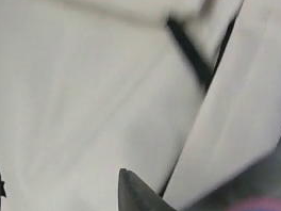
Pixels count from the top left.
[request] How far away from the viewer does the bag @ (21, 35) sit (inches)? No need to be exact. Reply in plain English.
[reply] The bag @ (21, 35) is at a depth of 11 inches.
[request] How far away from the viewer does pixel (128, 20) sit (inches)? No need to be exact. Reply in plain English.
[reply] Pixel (128, 20) is at a depth of 10 inches.
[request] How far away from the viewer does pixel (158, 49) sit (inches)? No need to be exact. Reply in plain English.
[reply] Pixel (158, 49) is at a depth of 10 inches.
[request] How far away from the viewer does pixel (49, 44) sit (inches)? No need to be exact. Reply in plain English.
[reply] Pixel (49, 44) is at a depth of 11 inches.
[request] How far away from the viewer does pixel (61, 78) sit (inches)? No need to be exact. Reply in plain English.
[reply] Pixel (61, 78) is at a depth of 10 inches.
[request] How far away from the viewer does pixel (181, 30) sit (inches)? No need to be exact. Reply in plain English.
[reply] Pixel (181, 30) is at a depth of 10 inches.
